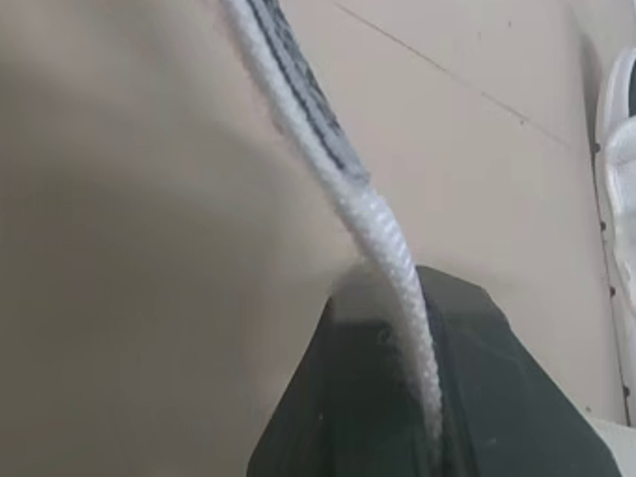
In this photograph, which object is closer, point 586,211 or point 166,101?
point 166,101

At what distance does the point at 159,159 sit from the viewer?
112 millimetres

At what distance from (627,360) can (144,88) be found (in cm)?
32.9

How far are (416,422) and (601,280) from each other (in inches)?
13.26

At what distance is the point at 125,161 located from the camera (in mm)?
106

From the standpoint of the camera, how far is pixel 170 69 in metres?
0.118

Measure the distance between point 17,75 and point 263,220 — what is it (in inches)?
1.86

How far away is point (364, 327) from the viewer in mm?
72

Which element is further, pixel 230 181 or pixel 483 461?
pixel 230 181

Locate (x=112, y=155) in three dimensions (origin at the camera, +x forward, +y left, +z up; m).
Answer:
(0.105, 0.029, 0.012)

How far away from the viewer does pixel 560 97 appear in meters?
0.361

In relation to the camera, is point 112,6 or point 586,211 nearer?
point 112,6

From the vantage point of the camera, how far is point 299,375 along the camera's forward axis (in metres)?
0.070

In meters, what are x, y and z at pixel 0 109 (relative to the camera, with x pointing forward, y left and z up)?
(0.092, 0.039, 0.016)

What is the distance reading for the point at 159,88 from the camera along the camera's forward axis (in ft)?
0.378

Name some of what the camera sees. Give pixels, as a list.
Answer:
- strap (295, 105)

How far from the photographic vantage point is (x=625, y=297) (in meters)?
0.374
